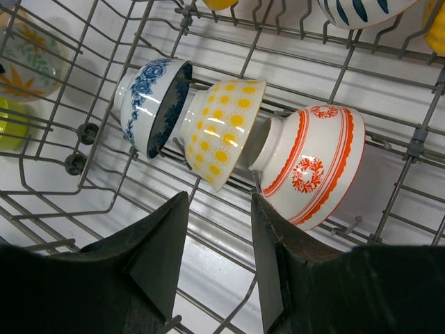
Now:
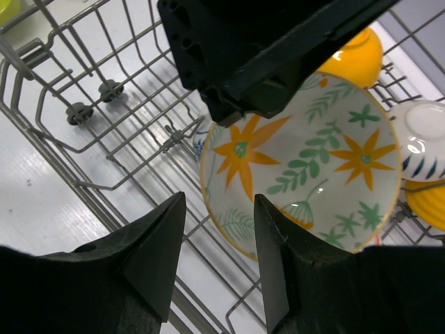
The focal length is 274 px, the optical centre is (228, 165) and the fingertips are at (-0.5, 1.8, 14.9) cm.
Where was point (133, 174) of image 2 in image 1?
[120, 191]
